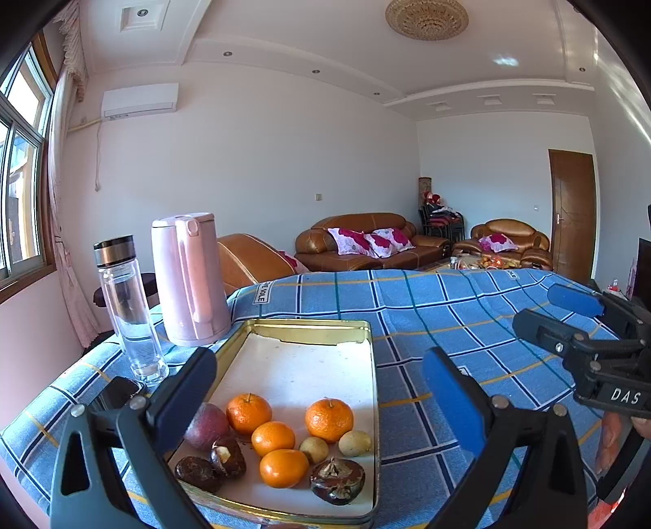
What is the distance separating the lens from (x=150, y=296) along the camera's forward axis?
5.436 feet

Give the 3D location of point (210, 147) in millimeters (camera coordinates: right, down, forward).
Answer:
(-1101, -1343, 2121)

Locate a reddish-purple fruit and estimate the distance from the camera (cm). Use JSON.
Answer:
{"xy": [206, 425], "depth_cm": 17.7}

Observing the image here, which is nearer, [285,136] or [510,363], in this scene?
[510,363]

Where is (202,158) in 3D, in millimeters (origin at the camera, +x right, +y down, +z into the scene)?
(-1163, -1200, 2100)

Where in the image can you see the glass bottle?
(130,309)

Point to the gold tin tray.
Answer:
(368, 338)

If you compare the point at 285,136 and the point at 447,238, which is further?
the point at 447,238

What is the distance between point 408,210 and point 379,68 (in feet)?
8.343

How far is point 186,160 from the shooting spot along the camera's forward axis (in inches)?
78.92

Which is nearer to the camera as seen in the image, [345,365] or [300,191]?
[345,365]

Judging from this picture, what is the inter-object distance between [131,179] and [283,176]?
1.694 metres

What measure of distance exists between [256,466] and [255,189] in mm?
2686

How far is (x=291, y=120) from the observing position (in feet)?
8.482

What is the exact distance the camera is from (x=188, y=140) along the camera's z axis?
77.06 inches

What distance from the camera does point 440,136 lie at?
373.6 cm

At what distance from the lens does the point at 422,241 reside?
3356 millimetres

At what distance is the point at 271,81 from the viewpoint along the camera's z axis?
89.90 inches

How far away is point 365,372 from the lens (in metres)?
0.312

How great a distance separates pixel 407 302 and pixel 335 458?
380 mm
